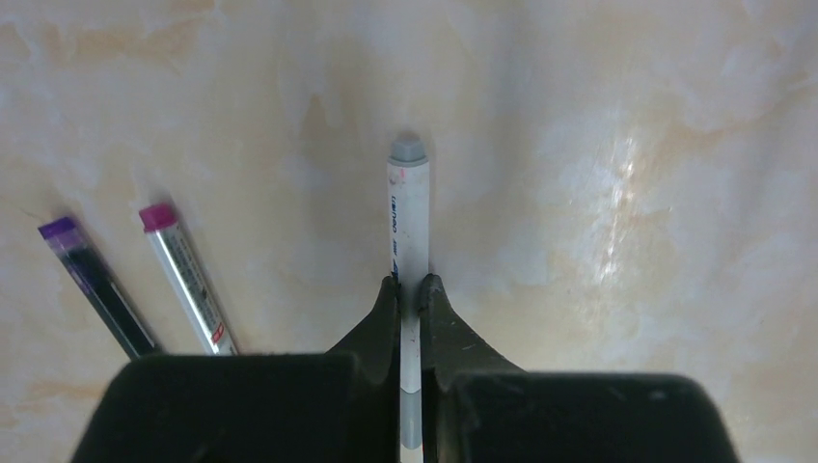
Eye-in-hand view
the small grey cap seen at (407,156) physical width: 1.1 cm
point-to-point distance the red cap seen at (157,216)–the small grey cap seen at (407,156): 8.7 cm
